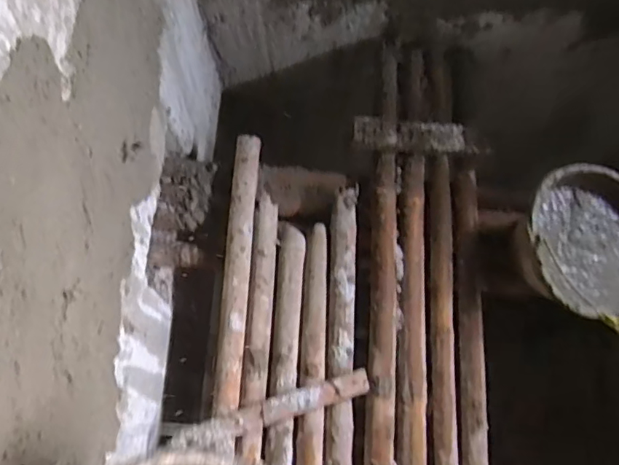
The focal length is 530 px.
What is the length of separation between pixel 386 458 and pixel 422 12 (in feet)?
3.11

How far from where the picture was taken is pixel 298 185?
122.1cm

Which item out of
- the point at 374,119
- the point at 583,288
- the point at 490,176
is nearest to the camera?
the point at 583,288

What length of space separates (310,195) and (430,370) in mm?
454

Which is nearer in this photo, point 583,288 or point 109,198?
point 109,198

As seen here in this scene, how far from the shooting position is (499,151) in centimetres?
144.8

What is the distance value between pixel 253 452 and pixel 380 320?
0.35 m

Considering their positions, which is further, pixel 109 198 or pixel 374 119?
pixel 374 119

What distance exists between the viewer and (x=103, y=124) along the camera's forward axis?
2.420ft

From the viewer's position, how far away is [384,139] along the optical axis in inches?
44.73

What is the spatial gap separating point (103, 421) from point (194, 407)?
0.66m

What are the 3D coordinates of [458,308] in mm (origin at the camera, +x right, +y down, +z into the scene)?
(305, 156, 1094)

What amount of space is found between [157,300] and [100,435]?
1.023 feet

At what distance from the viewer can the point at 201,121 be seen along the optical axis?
1.33 metres

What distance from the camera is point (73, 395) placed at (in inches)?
26.94

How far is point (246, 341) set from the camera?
42.35 inches

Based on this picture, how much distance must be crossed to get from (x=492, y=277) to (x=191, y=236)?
0.67 meters

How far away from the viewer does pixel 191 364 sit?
144.7cm

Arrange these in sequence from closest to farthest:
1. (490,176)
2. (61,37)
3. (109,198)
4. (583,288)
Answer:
1. (61,37)
2. (109,198)
3. (583,288)
4. (490,176)

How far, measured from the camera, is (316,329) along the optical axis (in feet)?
3.53

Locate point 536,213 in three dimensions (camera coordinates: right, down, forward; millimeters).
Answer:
(424, -35, 1001)

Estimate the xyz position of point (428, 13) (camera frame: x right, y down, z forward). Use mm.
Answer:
(270, -496, 1212)
